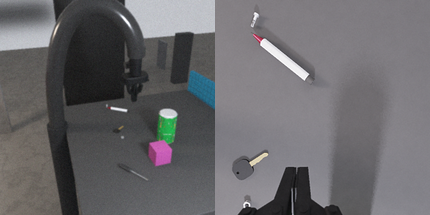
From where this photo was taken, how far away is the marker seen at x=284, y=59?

214 millimeters

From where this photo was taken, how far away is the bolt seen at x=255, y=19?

213 millimeters

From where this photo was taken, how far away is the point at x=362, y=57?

240 millimeters

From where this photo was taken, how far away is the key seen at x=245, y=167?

220 millimeters

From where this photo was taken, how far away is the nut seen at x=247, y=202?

220 millimeters

